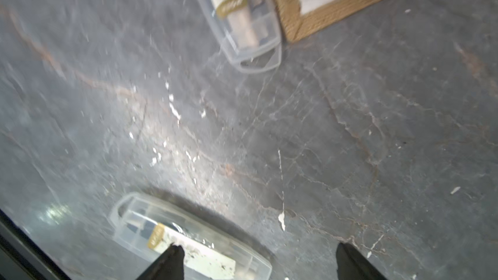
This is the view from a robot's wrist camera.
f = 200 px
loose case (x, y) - (191, 250)
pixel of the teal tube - Not in the image.
